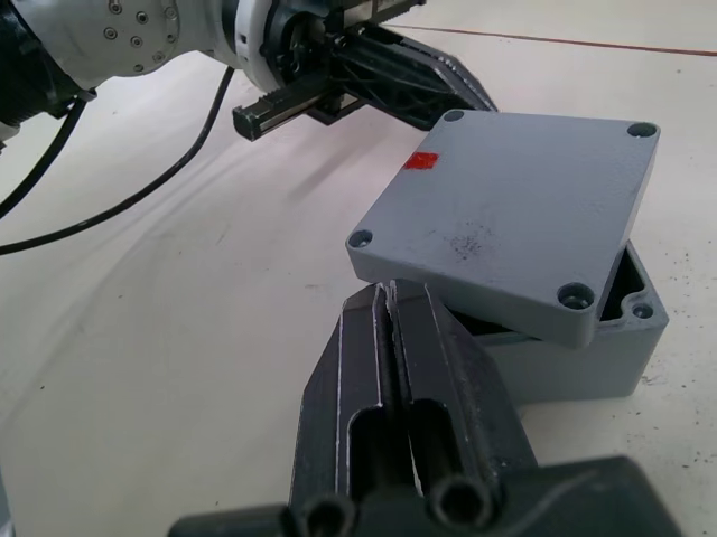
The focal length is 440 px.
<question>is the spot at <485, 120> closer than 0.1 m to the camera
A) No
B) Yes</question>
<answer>A</answer>
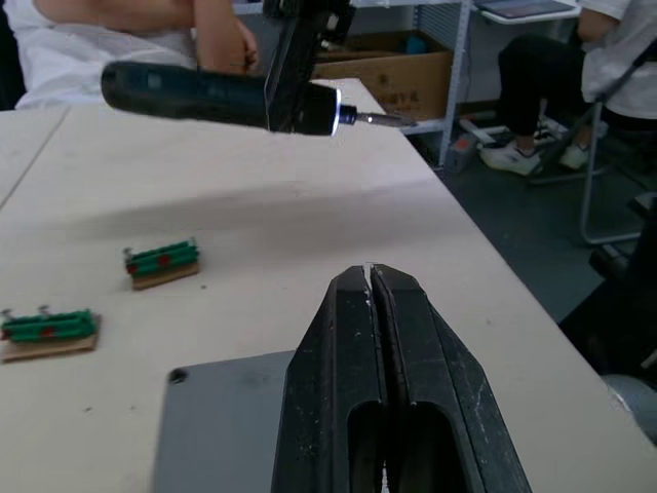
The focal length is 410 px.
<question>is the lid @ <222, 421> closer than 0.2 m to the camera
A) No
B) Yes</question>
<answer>B</answer>
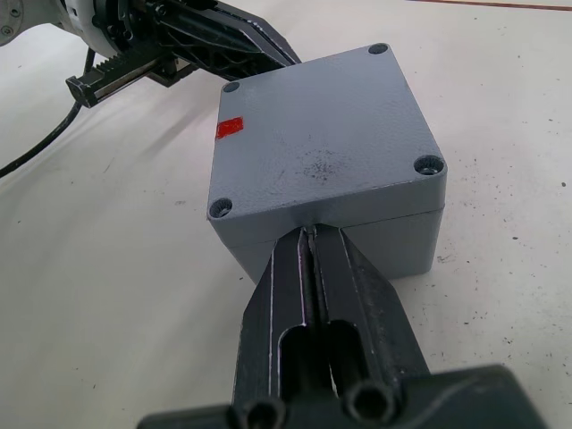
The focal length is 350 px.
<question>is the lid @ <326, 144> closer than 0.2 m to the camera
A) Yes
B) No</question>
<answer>A</answer>
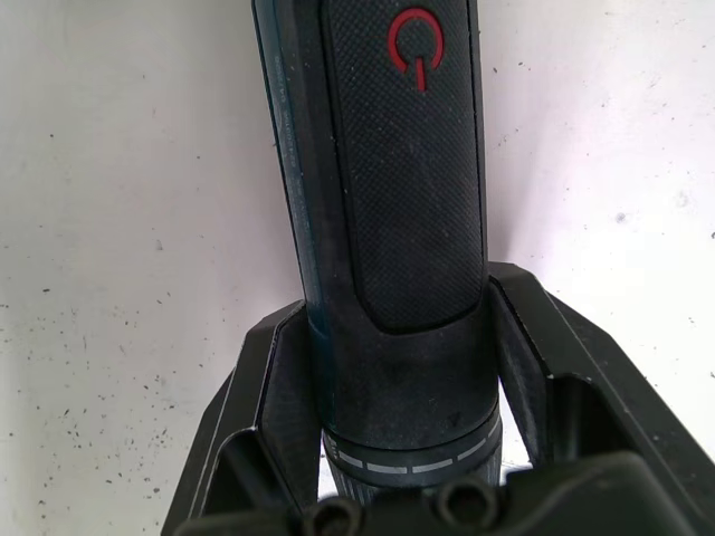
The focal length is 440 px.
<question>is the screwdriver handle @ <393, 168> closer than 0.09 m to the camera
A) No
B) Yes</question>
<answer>B</answer>
